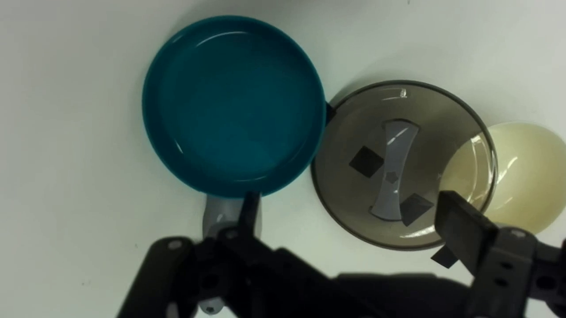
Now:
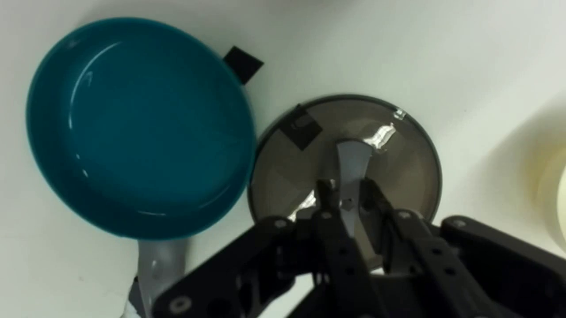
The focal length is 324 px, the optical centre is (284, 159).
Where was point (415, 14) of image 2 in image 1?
[409, 17]
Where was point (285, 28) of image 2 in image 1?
[305, 31]
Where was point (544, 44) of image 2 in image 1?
[515, 38]
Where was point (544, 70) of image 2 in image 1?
[516, 59]
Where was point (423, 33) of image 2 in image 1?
[416, 32]
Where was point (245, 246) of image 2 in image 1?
on the gripper
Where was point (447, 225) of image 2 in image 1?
on the gripper
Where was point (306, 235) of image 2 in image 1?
on the gripper
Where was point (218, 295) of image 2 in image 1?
on the gripper
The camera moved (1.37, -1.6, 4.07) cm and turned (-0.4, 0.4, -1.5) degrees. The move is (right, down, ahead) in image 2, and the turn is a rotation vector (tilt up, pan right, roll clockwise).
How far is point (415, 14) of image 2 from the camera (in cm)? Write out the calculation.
In image 1: (409, 17)
Lens distortion: small
Corrected for the turn = (409, 17) rotated by (0.4, -0.4, 1.5) degrees = (410, 18)
Shift in x = 410 − 415 = -5 px, too small to triangulate
Depth by eye ≈ 16.7 cm
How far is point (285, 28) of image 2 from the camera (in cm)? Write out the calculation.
In image 1: (305, 31)
Lens distortion: small
Corrected for the turn = (305, 31) rotated by (0.4, -0.4, 1.5) degrees = (306, 29)
Shift in x = 306 − 285 = 21 px
Pixels from centre = 306 − 284 = 22 px
Depth = (focal length × move right − pixels from centre × move ahead) / shift = (324 × 1.37 − 22 × 4.07) / 21 = (443.88 − 89.54) / 21 = 354.34 / 21 = 16.9 cm
